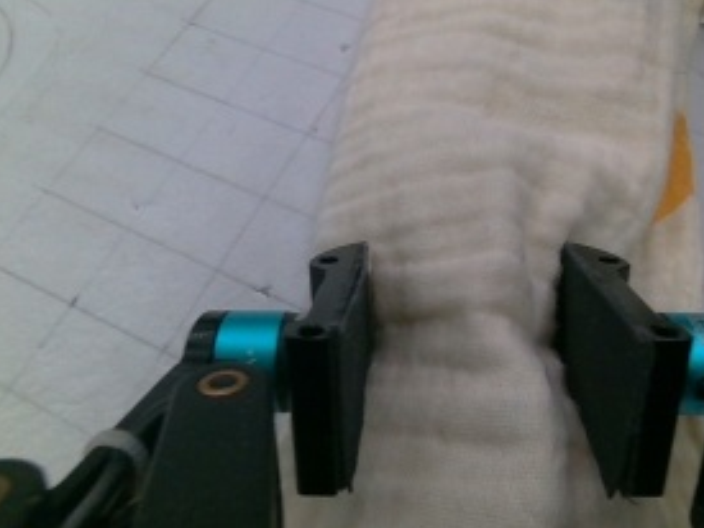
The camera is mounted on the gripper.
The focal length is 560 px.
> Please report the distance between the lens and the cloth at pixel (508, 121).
0.096 metres
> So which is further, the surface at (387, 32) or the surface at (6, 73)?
the surface at (6, 73)
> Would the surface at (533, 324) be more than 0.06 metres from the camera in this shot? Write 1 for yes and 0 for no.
1
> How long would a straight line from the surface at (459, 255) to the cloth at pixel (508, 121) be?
0.028 metres
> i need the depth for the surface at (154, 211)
0.130 metres
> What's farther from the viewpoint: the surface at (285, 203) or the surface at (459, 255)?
the surface at (285, 203)
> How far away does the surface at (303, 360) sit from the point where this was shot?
0.069 metres
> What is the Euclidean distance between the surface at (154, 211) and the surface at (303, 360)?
0.076 metres
